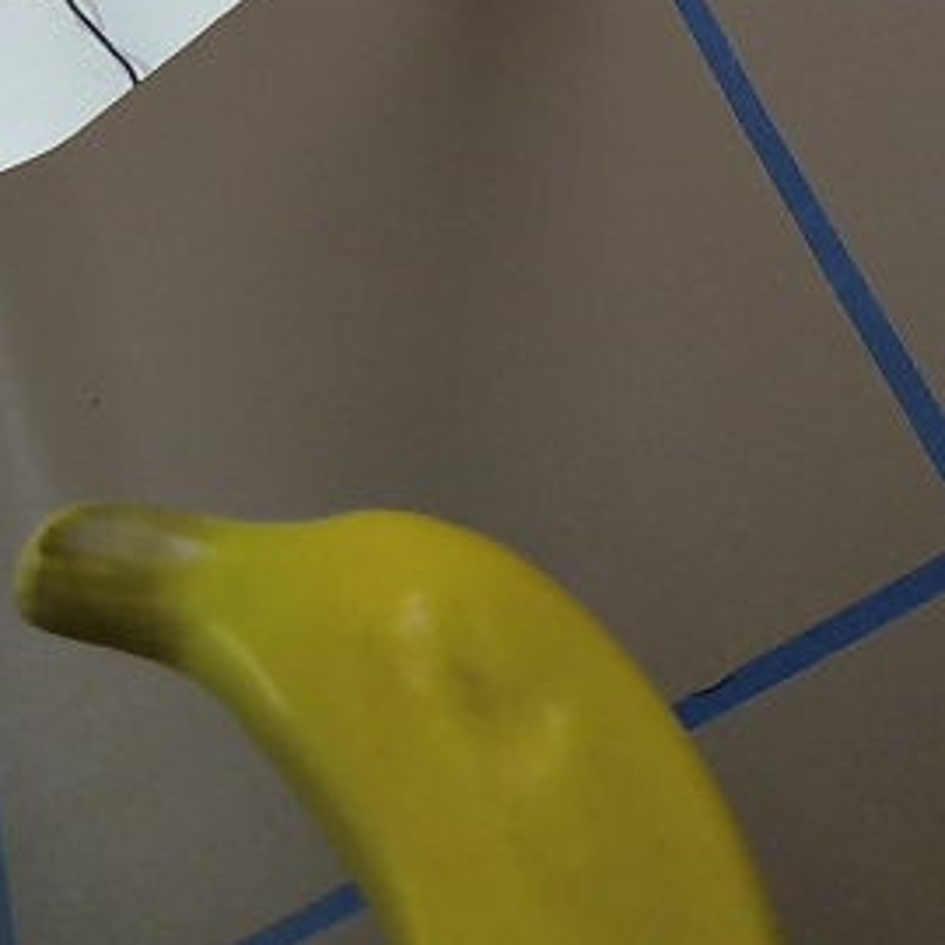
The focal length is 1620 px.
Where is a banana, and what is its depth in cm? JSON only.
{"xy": [540, 841], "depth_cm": 15.6}
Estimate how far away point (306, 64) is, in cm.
70.3
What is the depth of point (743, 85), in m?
0.569
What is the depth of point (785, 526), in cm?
49.7
